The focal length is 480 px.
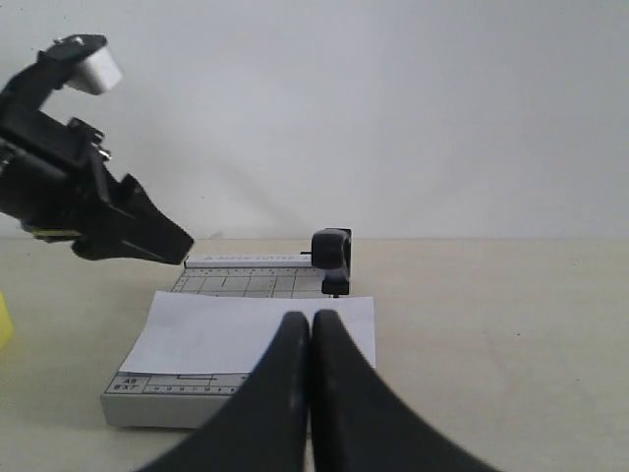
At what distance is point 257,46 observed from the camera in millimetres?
604

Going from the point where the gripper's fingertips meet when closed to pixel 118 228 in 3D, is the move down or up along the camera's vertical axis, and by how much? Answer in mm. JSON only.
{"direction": "up", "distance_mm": 23}

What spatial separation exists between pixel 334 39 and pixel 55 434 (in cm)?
49.6

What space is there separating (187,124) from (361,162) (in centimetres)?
24.0

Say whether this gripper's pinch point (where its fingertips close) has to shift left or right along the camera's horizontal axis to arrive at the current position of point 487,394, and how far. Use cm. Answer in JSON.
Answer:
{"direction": "right", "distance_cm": 14.7}

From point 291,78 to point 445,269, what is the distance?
0.31m

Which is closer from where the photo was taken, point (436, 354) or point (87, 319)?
point (436, 354)

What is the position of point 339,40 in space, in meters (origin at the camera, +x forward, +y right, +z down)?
(0.591, 0.032, -0.212)

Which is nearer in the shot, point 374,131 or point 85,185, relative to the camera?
point 85,185

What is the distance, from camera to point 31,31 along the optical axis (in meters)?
0.63

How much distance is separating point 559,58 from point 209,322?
49.6 cm

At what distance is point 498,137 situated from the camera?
2.037 ft

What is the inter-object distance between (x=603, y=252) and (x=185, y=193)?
0.57 metres

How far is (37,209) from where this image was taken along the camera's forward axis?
0.32 meters

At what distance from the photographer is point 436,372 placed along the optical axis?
438mm

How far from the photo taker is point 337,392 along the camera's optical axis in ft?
0.26

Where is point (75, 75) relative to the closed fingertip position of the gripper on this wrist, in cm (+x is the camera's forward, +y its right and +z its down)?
(21.7, -16.3, -12.8)

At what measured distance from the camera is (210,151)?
669 millimetres

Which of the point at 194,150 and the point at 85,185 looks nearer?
the point at 85,185

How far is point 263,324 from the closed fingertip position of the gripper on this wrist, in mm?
342

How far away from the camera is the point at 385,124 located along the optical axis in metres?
0.63

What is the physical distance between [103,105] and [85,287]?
0.796 ft

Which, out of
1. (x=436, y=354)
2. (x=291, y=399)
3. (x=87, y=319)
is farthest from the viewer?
(x=87, y=319)

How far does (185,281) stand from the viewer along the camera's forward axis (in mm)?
534

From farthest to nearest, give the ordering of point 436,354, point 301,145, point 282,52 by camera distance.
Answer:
point 301,145 → point 282,52 → point 436,354

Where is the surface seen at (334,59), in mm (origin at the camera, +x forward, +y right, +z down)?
(601, 26, -193)

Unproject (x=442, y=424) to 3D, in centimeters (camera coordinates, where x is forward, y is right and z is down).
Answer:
(38.4, 10.2, 16.4)
